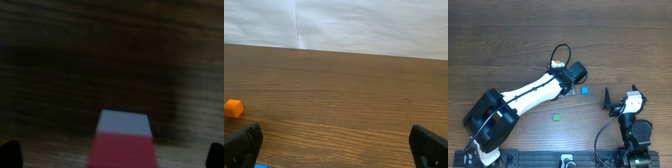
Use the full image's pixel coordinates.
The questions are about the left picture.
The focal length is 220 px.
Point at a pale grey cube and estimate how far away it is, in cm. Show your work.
Pixel: (124, 123)
Opposite edges: (98, 120), (149, 124)
Size in pixels = √((149 - 98)² + (124 - 120)²) = 51 px
Real size ≈ 2.6 cm
Depth = focal length × real size / size in pixels = 220 × 2.6 / 51 = 11.2 cm
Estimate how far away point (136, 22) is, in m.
0.118
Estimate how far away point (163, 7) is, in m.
0.115
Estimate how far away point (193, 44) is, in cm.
11.8
